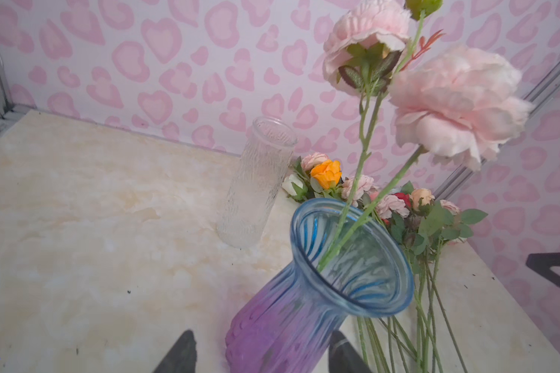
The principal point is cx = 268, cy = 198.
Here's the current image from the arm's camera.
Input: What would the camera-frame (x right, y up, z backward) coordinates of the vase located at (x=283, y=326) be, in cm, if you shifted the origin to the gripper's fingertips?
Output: (2.2, -5.5, -13.3)
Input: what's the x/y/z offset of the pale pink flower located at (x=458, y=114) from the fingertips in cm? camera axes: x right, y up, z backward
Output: (11.5, 9.7, -5.0)
